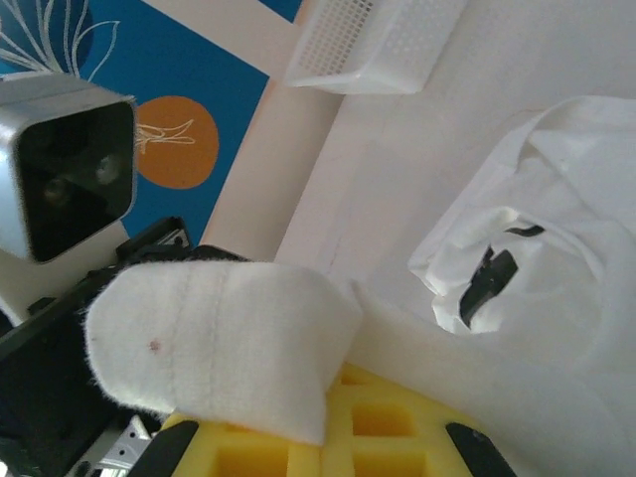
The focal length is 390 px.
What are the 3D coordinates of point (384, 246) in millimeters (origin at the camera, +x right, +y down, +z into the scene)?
(82, 10, 471)

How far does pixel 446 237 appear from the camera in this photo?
0.353 meters

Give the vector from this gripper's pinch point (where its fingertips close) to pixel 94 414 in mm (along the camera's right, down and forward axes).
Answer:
(-74, 25, 34)

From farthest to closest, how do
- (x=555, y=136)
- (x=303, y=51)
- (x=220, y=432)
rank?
(x=303, y=51) → (x=555, y=136) → (x=220, y=432)

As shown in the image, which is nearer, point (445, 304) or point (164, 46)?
point (445, 304)

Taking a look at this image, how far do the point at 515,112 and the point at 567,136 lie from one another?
0.073m

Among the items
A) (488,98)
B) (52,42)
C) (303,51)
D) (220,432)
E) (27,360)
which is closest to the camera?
(220,432)

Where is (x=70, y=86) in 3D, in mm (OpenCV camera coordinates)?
(-69, -43, 109)

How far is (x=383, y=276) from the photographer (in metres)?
0.452

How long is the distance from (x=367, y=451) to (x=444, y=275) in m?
0.302

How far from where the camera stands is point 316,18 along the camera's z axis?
2.334 ft

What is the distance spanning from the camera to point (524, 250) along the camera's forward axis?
282 millimetres

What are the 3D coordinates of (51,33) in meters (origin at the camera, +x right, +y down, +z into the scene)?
(-0.401, -0.310, 0.585)

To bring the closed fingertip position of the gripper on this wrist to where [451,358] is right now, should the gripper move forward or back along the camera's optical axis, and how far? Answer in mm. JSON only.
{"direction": "back", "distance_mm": 19}

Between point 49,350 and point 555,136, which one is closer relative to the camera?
point 49,350

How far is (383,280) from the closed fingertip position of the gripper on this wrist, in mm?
364

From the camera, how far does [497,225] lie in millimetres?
320

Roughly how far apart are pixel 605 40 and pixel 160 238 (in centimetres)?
37.9

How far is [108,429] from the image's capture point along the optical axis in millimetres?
134

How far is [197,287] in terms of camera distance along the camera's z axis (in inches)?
2.44

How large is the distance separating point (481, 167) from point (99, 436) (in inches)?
14.45

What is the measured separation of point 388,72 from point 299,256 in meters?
0.319

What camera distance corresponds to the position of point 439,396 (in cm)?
7.4

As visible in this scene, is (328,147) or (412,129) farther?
(328,147)

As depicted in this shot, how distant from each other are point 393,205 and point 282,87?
38.9 centimetres

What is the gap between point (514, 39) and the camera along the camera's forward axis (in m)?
0.408

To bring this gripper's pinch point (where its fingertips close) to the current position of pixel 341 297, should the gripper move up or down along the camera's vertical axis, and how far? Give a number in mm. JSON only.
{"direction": "up", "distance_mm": 23}
